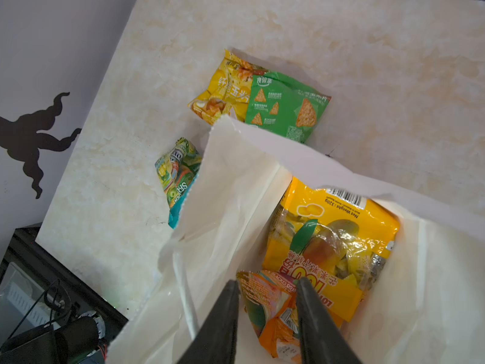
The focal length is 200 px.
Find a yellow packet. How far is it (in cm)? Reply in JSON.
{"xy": [225, 96], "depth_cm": 37.2}
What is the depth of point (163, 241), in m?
0.391
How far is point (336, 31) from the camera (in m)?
0.357
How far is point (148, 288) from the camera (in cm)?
38.8
